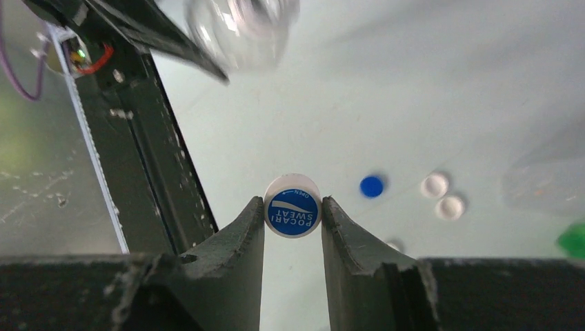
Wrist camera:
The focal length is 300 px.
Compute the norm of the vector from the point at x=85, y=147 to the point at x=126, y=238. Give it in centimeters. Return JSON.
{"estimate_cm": 15.0}

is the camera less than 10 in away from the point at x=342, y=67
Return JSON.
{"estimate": false}

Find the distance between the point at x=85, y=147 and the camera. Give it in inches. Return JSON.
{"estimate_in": 17.0}

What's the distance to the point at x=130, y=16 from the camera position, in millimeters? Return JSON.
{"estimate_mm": 174}

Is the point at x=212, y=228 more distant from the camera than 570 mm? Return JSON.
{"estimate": false}

